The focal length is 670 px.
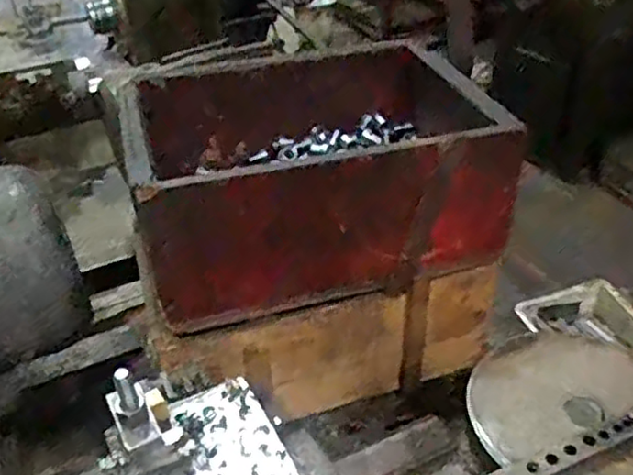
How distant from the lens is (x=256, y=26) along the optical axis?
4.348 feet

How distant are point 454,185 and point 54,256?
1.230 feet

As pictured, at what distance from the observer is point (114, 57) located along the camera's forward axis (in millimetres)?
1347

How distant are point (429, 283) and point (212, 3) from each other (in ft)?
2.858

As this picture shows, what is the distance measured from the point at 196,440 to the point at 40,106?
87.4 centimetres

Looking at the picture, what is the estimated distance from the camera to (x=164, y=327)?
0.621 meters

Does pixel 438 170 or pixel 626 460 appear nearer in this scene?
pixel 626 460

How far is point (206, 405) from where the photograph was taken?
51.4 cm

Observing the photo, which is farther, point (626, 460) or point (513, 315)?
point (513, 315)

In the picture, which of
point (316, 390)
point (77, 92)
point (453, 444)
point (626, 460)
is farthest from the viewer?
point (77, 92)

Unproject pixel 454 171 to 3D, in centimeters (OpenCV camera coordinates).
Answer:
(12.6, -6.1, 61.5)

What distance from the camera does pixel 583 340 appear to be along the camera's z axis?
2.064ft

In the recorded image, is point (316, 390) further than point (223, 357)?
Yes

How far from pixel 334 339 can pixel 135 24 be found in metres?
0.817

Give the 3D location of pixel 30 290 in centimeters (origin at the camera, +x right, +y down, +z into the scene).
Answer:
(-26.0, 4.8, 60.4)

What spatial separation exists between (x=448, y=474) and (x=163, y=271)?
0.303 m

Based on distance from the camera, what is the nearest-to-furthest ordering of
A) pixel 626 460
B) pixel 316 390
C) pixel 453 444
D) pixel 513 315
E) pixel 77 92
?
pixel 626 460
pixel 453 444
pixel 316 390
pixel 513 315
pixel 77 92

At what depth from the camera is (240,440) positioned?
0.489m

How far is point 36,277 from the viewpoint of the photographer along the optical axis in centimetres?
60.5

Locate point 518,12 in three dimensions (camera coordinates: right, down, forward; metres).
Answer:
(0.769, -0.856, 2.564)

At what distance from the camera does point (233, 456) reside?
479 millimetres

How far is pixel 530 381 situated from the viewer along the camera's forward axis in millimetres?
597

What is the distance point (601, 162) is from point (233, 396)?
251.0 cm
